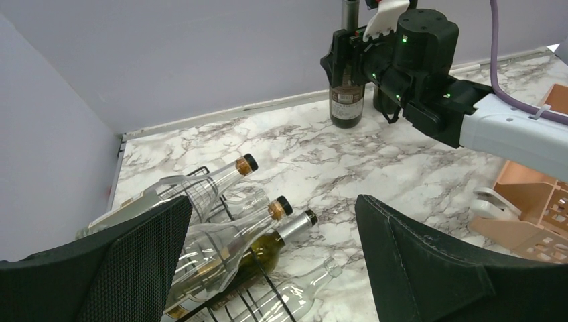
State the lateral offset of the wine bottle at x=218, y=243 with respect to the gripper tips.
Left by 3.1 inches

Relative to the gripper, how far over to the left or right is the rack at x=192, y=188?
Left by 5.1 inches

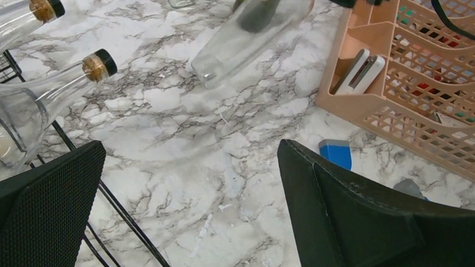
State the lateral offset of the small blue block at x=334, y=148 with respect to the gripper tips.
Right by 8.3 inches

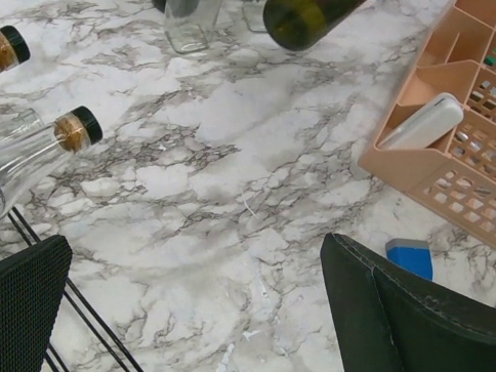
State the lateral offset of the small blue block at x=409, y=254 with respect to the gripper tips.
Right by 8.6 inches

